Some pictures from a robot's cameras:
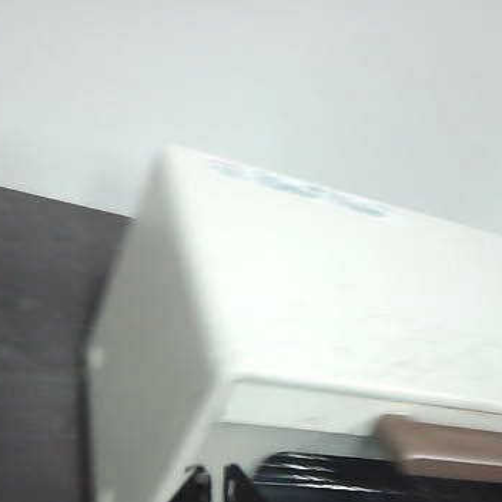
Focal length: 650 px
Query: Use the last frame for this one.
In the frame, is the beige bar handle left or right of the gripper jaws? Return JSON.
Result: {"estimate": "right"}
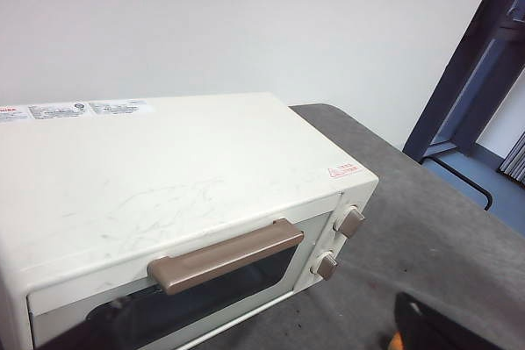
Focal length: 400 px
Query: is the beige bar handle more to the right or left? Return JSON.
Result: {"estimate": "left"}
